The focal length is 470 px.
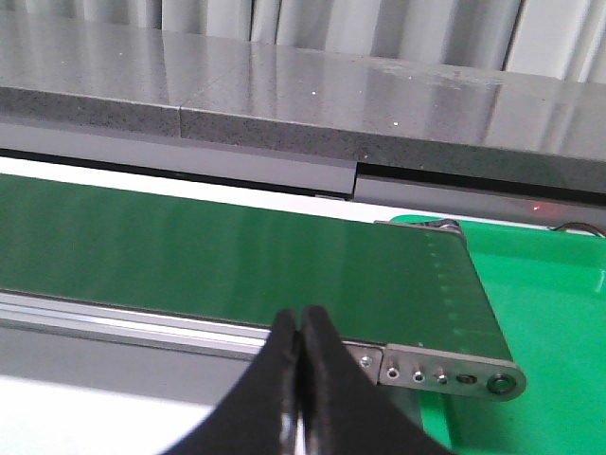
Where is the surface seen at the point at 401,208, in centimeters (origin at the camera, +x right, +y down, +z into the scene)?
(12.9, -1.1, 59.6)

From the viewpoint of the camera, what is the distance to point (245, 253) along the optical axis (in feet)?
1.119

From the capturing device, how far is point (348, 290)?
1.030 feet

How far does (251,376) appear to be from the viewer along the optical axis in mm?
82

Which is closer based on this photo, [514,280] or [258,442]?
[258,442]

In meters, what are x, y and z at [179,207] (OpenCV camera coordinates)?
(-0.101, -0.008, 0.393)

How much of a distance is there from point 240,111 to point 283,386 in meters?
0.528

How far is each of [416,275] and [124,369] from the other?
0.210 m

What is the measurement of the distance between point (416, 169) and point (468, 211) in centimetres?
9.3

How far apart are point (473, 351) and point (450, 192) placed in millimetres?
342

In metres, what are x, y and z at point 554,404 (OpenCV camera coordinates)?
(0.179, 0.132, 0.330)

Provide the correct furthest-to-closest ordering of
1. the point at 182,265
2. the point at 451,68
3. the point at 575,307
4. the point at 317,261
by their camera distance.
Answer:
the point at 451,68
the point at 575,307
the point at 317,261
the point at 182,265

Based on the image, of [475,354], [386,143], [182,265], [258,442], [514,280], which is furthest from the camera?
[386,143]

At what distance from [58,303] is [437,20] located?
101.4cm

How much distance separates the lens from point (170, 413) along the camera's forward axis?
0.295 meters

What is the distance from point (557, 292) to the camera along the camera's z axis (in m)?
0.459

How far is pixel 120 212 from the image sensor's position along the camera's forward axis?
1.235 ft

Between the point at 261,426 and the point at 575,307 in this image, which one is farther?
the point at 575,307

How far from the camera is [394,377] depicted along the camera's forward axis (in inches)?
10.67

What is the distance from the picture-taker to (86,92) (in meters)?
0.576

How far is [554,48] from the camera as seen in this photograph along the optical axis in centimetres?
104.6

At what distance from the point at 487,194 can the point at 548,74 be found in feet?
2.175
